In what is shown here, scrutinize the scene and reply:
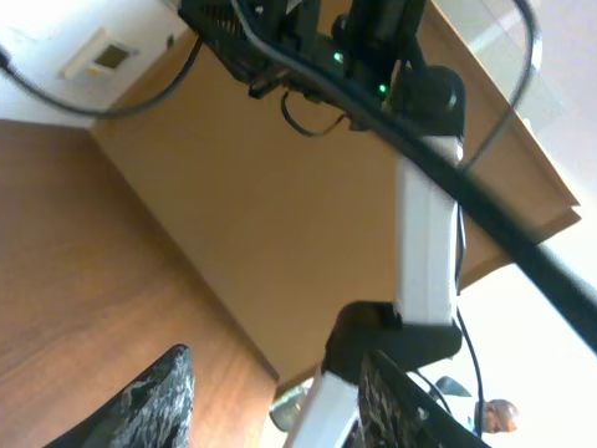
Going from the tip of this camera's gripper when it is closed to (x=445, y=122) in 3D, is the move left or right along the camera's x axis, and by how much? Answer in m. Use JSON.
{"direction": "right", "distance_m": 0.136}

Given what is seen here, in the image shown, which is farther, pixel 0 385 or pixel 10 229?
pixel 10 229

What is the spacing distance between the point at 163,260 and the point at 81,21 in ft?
1.643

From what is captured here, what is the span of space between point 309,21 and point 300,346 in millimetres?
844

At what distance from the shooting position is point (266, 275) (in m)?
1.008

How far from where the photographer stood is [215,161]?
98.1cm

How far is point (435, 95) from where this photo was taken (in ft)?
1.179

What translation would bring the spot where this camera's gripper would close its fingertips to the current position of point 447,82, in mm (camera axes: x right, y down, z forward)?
(136, -159, 266)

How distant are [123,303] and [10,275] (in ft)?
0.657

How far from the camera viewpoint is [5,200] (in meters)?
0.626

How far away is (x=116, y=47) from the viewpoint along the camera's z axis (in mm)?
796

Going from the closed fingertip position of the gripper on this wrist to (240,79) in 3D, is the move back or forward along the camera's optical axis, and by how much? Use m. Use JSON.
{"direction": "forward", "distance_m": 0.264}

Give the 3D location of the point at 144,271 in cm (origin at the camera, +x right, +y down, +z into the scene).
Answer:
(-32.1, 10.0, 83.1)

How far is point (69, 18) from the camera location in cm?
64.6

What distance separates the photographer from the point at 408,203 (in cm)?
39.0

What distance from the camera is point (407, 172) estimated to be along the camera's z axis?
388 mm

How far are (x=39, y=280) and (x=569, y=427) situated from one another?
3157mm

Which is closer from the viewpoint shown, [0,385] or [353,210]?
[0,385]

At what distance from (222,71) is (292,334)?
0.663 m

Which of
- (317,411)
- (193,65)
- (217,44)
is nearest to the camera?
(217,44)

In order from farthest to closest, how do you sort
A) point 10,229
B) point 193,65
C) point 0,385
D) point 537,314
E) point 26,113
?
point 537,314
point 193,65
point 26,113
point 10,229
point 0,385

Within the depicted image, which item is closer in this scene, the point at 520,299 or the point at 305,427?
the point at 305,427

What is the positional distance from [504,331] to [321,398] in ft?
8.406

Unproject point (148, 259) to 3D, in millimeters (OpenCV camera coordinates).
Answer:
(-327, 77, 867)

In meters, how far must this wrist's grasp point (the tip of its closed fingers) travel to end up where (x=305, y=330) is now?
0.949

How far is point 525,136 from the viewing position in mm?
847

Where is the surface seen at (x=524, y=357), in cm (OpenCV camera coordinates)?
(142.8, 84.8, 259.0)
